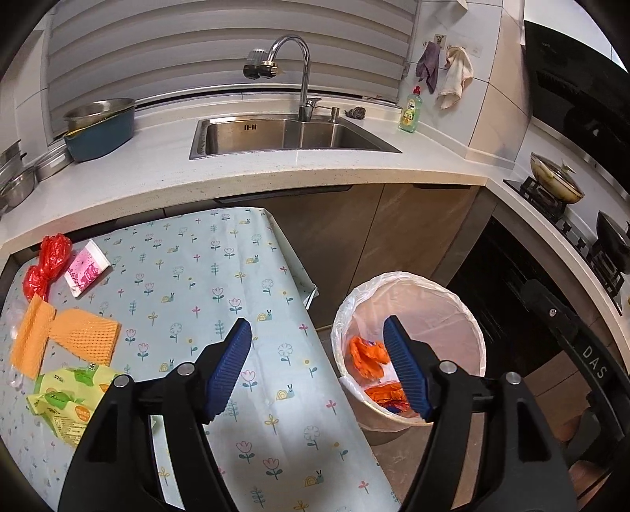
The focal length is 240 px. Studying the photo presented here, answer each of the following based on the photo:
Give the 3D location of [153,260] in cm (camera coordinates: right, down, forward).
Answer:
(-25.6, 0.8, 32.2)

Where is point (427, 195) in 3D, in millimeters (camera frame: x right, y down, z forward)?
(341, -185, 669)

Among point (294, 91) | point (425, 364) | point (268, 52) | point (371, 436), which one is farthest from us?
point (294, 91)

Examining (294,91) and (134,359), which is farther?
(294,91)

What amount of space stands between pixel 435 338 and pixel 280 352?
317 mm

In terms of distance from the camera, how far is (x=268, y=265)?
346mm

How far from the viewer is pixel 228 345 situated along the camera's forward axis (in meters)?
0.090

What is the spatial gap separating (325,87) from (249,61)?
0.477m

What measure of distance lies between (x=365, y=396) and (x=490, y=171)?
0.988 metres

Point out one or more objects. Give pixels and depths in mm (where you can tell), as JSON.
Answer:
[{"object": "knotted red bag", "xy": [45, 267]}, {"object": "orange mesh sleeve", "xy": [63, 339]}, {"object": "pink-and-white carton", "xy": [87, 267]}, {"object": "crinkled green wrapper", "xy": [67, 398]}, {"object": "tabletop", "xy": [205, 283], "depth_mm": 308}]

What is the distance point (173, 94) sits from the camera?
25.90 inches

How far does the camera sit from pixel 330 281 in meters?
0.780

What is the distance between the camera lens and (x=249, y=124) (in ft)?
2.542

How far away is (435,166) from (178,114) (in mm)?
906

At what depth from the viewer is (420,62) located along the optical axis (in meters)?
0.763

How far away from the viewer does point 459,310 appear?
35.9 cm

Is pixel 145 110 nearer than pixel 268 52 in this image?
No

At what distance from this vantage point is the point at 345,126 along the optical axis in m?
0.834
